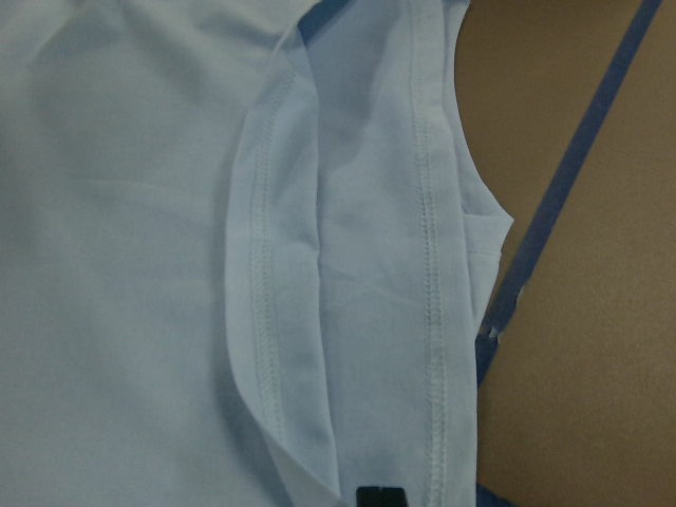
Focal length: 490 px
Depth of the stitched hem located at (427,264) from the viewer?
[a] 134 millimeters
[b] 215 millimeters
[b] 215 millimeters
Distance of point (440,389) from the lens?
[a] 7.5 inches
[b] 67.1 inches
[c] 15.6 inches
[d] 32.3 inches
[a] 7.5 inches
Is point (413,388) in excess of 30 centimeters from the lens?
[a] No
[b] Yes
[a] No
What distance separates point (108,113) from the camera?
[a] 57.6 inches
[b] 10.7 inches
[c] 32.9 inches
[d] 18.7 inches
[b] 10.7 inches
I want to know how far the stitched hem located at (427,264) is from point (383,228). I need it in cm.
2.6 centimeters.
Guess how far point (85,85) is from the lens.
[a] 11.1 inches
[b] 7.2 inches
[a] 11.1 inches
